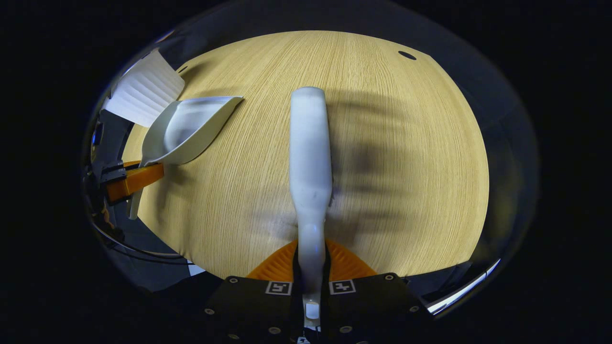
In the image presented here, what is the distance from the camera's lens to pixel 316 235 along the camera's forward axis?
103 mm

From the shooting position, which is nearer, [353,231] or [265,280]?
[265,280]

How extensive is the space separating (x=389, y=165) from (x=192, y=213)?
0.863 ft

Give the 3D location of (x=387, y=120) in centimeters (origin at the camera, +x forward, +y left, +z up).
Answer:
(16.4, -10.2, 8.1)

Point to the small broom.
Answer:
[310, 153]

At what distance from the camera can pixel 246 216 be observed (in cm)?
15.9

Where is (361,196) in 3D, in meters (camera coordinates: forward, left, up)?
(0.153, -0.058, -0.024)

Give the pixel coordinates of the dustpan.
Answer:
(189, 128)

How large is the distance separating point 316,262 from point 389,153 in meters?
0.149

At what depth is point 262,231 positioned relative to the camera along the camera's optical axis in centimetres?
15.5

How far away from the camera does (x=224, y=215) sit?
0.161 meters

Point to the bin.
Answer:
(144, 93)

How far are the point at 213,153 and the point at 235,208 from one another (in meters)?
0.088

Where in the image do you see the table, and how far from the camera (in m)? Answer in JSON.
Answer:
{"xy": [406, 167], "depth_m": 0.154}

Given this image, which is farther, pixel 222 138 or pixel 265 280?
pixel 222 138

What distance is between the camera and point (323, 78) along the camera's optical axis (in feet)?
0.582

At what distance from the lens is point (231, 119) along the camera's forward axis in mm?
181

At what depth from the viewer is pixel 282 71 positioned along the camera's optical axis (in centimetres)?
18.3

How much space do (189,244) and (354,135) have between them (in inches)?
11.33

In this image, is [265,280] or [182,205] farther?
[182,205]

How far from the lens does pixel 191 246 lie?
15.7 cm
